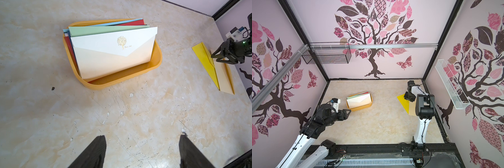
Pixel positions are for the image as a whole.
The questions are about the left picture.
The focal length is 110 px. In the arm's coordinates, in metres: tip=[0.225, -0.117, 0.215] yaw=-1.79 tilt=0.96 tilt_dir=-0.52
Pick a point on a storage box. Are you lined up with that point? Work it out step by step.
Storage box: pixel (122, 80)
Where the gripper would land if it went straight down: (106, 136)
Error right in the picture ~ 0.014 m
Error up in the picture ~ 0.115 m
Picture right, in the arm's axes = (cos(yaw), sin(yaw)) = (cos(-1.79), sin(-1.79)) = (-0.217, -0.976)
Picture up, in the arm's axes = (-sin(yaw), cos(yaw)) = (0.976, -0.217)
Move = error right * picture right + error up * picture up = 0.014 * (-0.217, -0.976) + 0.115 * (0.976, -0.217) = (0.109, -0.039) m
Goal = tip + move = (0.225, -0.117) + (0.109, -0.039) = (0.334, -0.156) m
Length of the move = sqrt(0.109**2 + (-0.039)**2) = 0.116 m
Lined up (within 0.02 m)? 0.116 >= 0.02, so no
